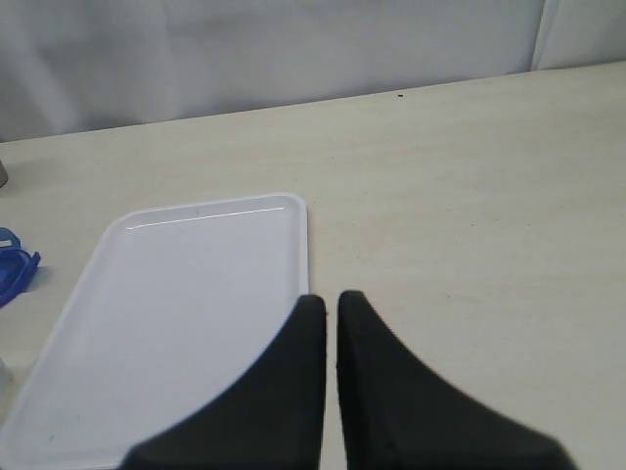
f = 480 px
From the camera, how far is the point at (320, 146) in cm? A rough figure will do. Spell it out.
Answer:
fifty-seven centimetres
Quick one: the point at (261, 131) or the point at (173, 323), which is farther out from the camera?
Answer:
the point at (261, 131)
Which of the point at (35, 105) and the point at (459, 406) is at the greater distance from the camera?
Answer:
the point at (35, 105)
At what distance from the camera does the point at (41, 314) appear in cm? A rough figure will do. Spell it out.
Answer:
forty centimetres
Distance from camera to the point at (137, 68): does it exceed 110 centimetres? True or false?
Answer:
false
